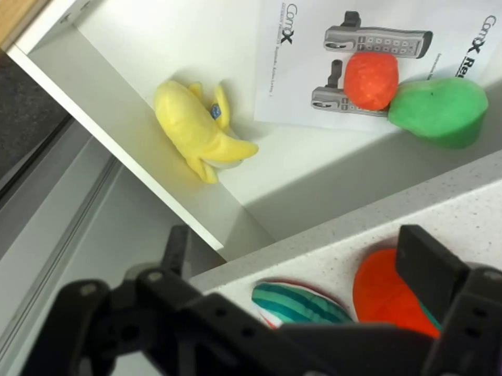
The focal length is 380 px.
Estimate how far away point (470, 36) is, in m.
0.36
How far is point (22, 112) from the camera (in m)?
1.45
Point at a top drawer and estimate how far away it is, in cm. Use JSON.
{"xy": [100, 48], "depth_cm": 43.3}
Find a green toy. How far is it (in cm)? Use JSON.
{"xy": [437, 106], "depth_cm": 33.7}
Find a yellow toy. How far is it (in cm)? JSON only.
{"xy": [195, 127], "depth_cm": 41.7}
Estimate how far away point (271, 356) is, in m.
0.07
